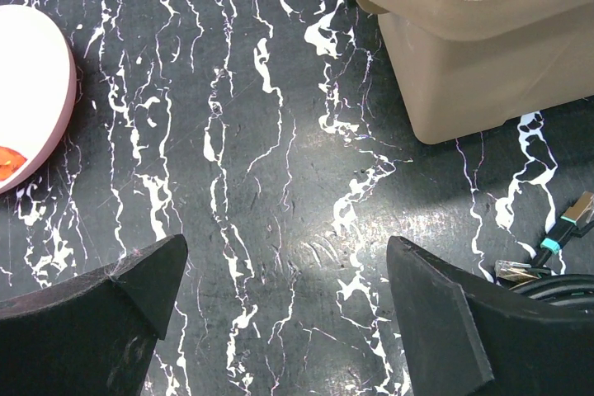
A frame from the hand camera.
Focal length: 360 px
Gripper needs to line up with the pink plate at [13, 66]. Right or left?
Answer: Left.
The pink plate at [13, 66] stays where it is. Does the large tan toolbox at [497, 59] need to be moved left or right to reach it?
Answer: Left.
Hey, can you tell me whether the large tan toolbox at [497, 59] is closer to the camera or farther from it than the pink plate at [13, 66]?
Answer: Closer.
